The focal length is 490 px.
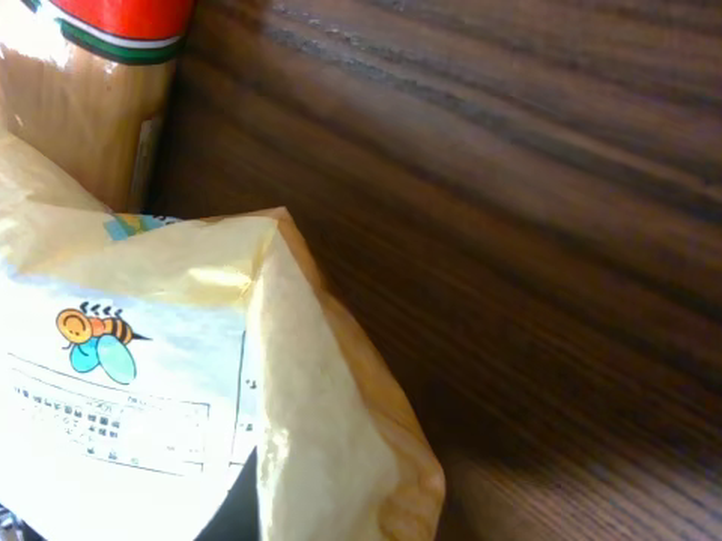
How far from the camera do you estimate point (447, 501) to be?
0.344ft

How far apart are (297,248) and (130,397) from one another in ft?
0.166

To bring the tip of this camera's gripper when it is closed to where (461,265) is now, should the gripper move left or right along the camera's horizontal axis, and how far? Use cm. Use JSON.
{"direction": "right", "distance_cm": 2.6}

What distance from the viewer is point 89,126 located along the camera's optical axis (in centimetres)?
11.0

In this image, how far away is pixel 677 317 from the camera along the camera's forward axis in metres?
0.069

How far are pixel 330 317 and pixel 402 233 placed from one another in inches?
0.91

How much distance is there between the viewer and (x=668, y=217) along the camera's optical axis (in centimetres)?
6.7

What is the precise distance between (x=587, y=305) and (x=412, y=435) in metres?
0.033

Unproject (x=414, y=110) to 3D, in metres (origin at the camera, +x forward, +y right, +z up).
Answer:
(0.085, 0.009, 0.028)

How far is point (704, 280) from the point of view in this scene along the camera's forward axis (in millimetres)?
66

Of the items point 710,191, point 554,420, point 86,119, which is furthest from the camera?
point 86,119

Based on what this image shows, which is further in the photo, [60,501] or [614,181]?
[60,501]

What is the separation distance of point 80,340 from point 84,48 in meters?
0.063

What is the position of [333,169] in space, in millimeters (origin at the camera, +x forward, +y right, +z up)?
(100, -6, 21)

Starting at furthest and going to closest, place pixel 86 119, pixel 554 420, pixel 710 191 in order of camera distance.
pixel 86 119
pixel 554 420
pixel 710 191

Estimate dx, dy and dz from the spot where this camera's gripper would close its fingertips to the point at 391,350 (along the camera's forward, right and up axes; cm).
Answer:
(0.9, 1.5, 1.8)

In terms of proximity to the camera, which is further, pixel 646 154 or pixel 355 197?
pixel 355 197

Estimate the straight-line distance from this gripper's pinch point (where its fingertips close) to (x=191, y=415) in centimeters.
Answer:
2.6

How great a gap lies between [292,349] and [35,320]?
0.062 meters

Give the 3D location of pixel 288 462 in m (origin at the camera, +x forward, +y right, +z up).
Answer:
(0.067, -0.010, -0.027)

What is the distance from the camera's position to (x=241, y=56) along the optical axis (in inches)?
4.24

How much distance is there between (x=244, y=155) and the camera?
0.381 feet

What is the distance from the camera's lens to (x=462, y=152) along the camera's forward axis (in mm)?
82

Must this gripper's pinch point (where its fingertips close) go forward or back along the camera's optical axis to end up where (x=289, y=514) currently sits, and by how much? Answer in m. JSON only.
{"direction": "back", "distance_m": 0.034}

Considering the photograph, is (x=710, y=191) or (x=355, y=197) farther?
(x=355, y=197)

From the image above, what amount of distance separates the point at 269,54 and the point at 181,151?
0.149 ft

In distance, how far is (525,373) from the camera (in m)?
0.085
